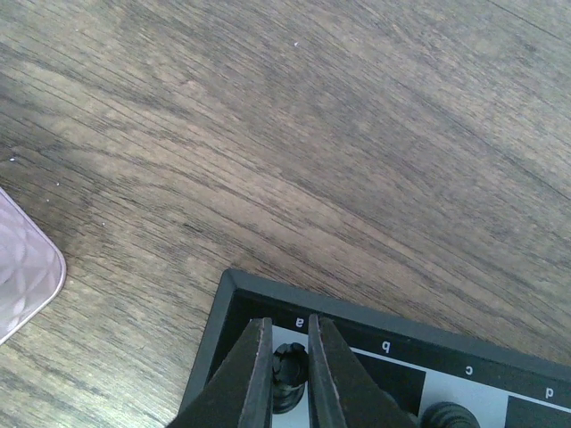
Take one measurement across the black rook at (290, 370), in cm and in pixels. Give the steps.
Actual size ≈ 2.1 cm
Endpoints: (290, 343), (290, 410)
Size in pixels = 410 - 343 = 67 px
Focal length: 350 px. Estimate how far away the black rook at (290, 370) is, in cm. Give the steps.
Distance = focal length × actual size / size in pixels = 350 × 2.1 / 67 = 11.0 cm
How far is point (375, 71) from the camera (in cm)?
16.1
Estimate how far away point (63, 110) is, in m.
0.139
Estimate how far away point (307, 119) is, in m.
0.152
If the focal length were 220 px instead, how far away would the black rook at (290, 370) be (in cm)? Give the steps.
Distance = focal length × actual size / size in pixels = 220 × 2.1 / 67 = 6.9 cm
